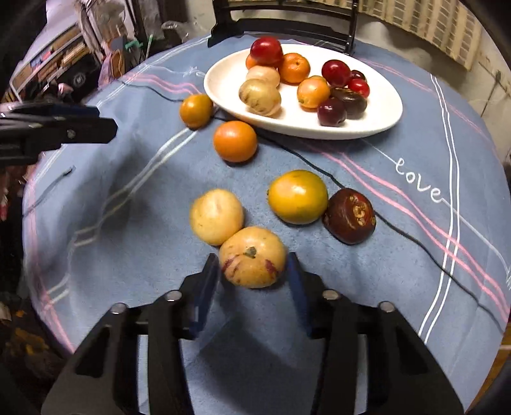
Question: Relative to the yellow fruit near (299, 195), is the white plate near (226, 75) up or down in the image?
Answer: Up.

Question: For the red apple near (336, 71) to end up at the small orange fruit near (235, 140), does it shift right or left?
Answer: Left.

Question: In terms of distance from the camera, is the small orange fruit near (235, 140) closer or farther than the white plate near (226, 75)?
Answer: Closer.

